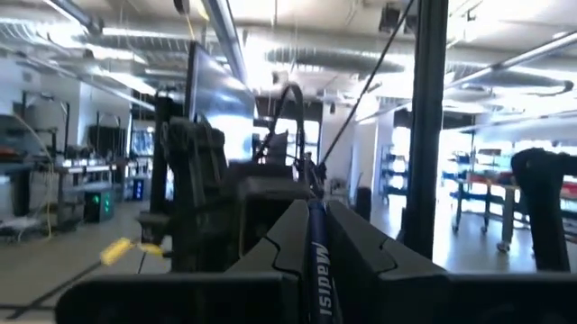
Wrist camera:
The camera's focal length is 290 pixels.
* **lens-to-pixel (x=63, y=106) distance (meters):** 4.34
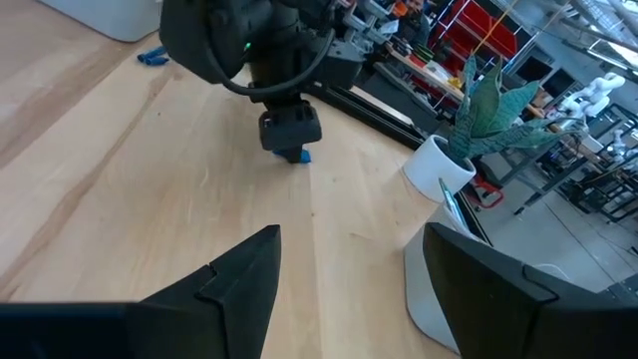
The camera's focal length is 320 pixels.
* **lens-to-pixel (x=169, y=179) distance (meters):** 0.27
